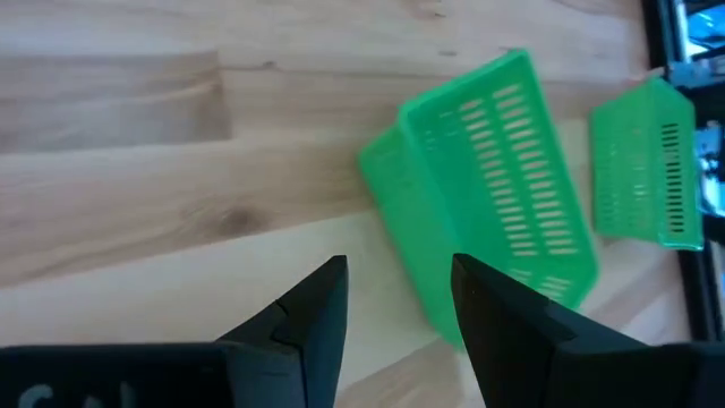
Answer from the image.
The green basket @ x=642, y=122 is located 13 inches from the end effector's fingertips.
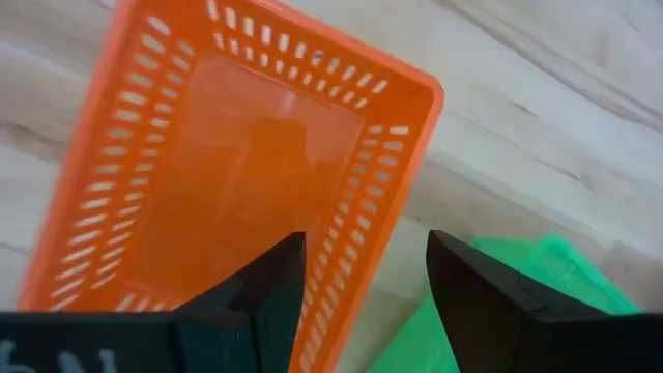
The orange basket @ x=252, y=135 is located 4 inches from the end effector's fingertips.
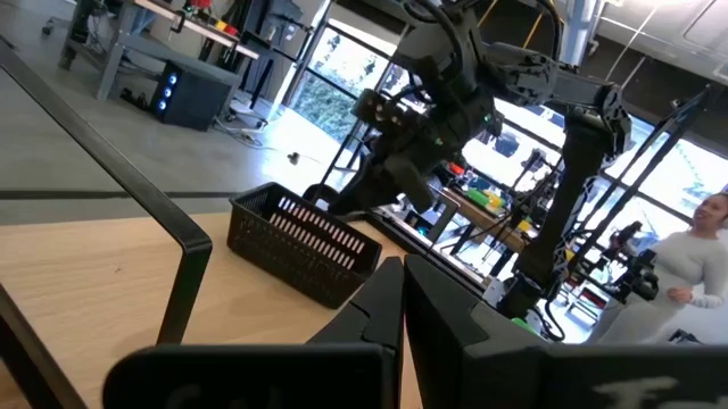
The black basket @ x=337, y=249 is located 16 inches from the end effector's fingertips.
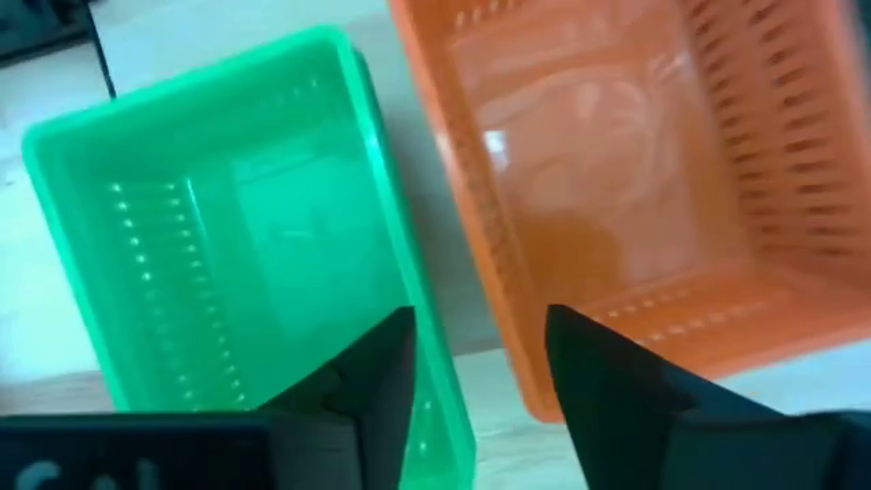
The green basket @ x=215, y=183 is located 6 inches from the end effector's fingertips.
